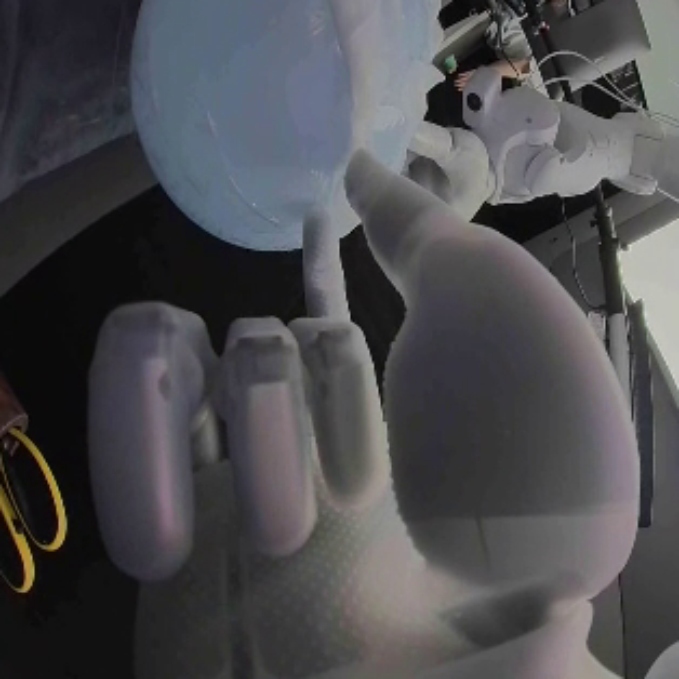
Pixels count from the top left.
front-most of the spot at (582, 11), the spot at (645, 360) = spot at (645, 360)
direct distance the spot at (219, 303)–the spot at (632, 334) (cm) = 93
lens-to-spot at (219, 303) distance (cm) = 69
larger camera distance the spot at (632, 334) or the spot at (582, 262) = spot at (582, 262)
viewer distance to the spot at (593, 288) (cm) = 161
camera depth of the spot at (245, 310) (cm) = 75
measured distance the spot at (582, 262) to the spot at (645, 360) (cm) = 207
